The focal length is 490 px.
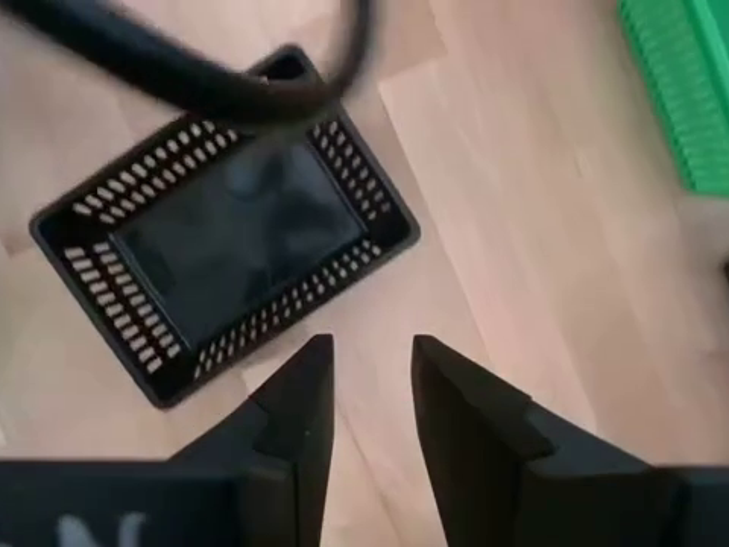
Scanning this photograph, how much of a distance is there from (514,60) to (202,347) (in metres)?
0.24

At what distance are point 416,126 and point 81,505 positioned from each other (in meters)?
0.28

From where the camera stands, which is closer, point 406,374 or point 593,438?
point 593,438

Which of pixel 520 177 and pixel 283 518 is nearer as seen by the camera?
pixel 283 518

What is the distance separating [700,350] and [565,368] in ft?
0.29

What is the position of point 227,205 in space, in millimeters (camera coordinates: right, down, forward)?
(-78, -39, 275)

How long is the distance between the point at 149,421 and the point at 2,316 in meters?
0.10

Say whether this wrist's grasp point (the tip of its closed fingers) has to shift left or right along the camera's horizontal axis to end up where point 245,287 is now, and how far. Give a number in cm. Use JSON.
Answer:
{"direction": "left", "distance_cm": 7.1}

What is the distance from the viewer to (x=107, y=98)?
261 millimetres

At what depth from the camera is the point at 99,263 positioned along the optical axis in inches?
9.83

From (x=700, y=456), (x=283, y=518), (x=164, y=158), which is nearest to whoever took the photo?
(x=283, y=518)

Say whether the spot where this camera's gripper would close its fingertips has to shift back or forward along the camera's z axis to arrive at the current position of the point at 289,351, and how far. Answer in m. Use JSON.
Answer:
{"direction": "forward", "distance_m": 0.177}

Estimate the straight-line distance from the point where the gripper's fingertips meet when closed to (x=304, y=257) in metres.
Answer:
0.18

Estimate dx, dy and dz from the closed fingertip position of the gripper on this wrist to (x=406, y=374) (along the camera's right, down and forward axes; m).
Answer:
(0.023, 0.042, 0.190)

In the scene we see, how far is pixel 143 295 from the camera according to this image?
265mm

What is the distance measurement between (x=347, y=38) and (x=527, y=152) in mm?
124

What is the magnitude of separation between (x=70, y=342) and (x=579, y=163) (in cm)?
31.5

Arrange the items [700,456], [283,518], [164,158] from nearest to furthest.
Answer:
[283,518] → [164,158] → [700,456]

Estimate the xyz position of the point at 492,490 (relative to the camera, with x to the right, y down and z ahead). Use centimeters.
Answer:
(1.7, 2.9, 6.7)

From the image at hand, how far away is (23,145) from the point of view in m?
0.26

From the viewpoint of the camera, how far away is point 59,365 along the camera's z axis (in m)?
0.27

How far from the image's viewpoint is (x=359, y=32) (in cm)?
27.7

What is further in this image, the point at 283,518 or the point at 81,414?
the point at 81,414

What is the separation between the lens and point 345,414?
295 millimetres

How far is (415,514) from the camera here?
30.8 centimetres

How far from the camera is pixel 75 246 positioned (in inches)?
9.34

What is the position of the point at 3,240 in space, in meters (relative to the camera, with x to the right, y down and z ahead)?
(-0.200, -0.018, 0.257)
